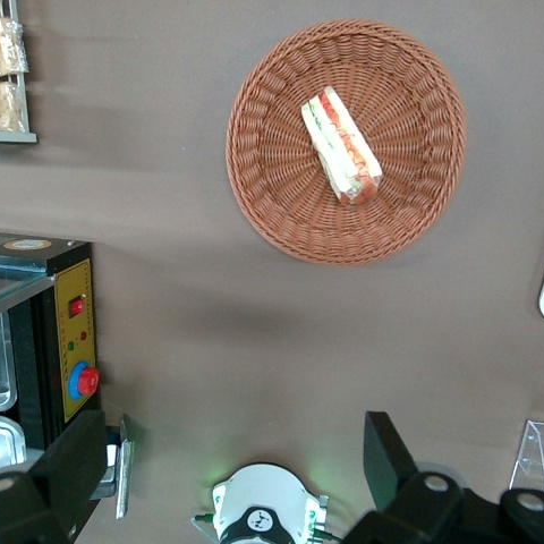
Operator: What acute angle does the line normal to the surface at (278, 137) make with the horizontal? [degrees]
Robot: About 89 deg
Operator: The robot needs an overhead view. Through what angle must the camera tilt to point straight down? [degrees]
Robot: About 17 deg
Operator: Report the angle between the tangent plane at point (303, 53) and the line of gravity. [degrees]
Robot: About 27 deg
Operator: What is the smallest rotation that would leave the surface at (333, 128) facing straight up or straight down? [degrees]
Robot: About 42 deg
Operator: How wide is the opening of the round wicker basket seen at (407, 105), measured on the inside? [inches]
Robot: About 10.9 inches
